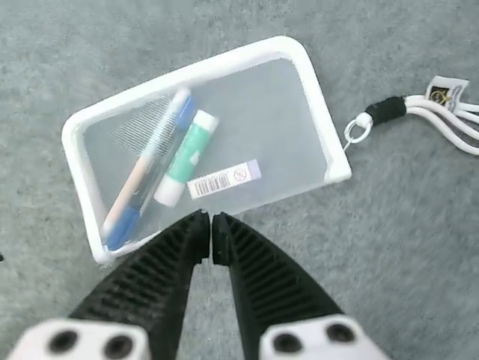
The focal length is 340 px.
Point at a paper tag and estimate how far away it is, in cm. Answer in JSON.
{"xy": [240, 174], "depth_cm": 28.3}
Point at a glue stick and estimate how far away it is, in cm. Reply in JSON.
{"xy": [180, 172], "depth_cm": 28.0}
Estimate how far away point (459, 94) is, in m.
0.267
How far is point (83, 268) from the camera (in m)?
0.289
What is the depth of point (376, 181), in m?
0.278
